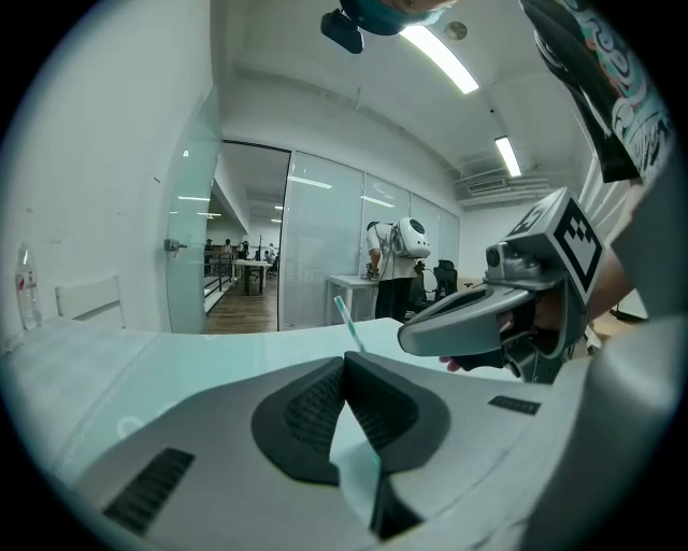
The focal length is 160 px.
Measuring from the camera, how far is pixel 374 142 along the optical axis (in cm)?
216.9

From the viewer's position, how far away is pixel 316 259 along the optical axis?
1940 millimetres

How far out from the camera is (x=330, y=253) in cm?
202.1

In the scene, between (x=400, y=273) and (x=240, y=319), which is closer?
(x=400, y=273)

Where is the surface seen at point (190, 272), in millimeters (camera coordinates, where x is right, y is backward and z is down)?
(-1276, -1073, -1)

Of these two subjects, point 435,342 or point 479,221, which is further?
point 479,221

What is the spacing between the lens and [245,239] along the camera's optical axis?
11.279 feet

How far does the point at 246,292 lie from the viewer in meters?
3.141

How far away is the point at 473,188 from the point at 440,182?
94.5cm

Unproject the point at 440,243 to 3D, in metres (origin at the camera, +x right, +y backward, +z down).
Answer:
(2.150, -3.240, -0.644)

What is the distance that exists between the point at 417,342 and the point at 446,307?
0.199 ft

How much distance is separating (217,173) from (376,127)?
2590mm

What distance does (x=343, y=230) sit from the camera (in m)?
2.077

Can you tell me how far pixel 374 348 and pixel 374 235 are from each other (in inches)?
51.55

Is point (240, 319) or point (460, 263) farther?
point (460, 263)

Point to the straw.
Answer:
[347,323]

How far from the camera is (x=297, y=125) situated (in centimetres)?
161.0

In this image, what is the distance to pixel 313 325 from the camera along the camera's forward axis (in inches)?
78.97
